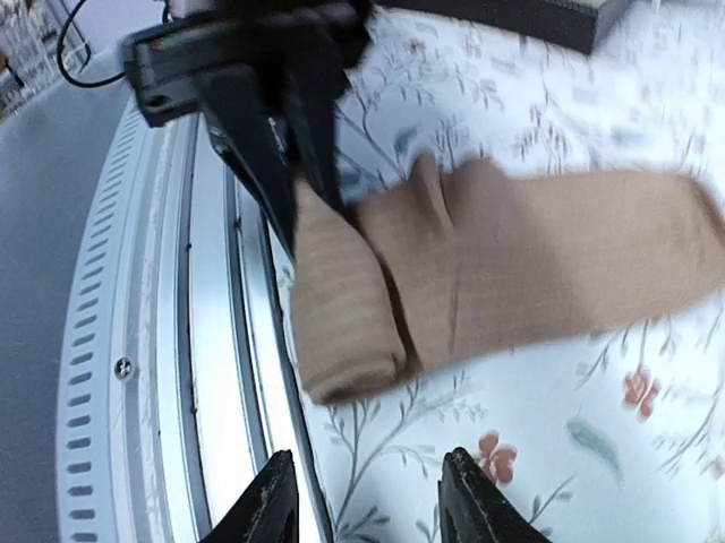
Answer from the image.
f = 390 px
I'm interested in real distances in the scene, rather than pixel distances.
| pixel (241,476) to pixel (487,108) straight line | 9 inches |
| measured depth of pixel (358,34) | 6 inches |
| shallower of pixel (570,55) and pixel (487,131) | pixel (487,131) |
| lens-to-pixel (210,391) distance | 6 inches |
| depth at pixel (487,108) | 9 inches |
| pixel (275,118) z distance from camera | 6 inches |
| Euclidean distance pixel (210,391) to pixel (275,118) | 5 inches |
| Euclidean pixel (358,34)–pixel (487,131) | 4 inches |
